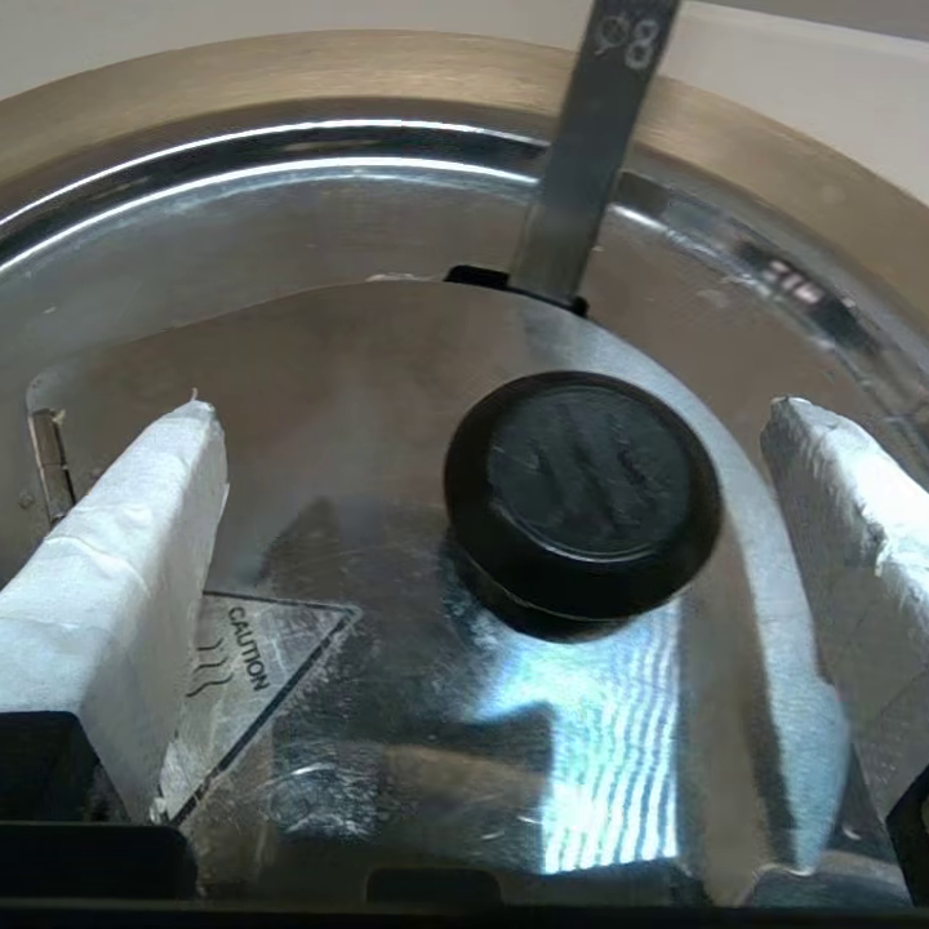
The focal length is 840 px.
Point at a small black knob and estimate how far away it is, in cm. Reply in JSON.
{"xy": [579, 469], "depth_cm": 12.4}
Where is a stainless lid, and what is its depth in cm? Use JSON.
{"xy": [190, 223], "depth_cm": 18.1}
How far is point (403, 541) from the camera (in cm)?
14.1
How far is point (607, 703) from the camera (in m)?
0.128
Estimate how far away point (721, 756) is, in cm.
12.6
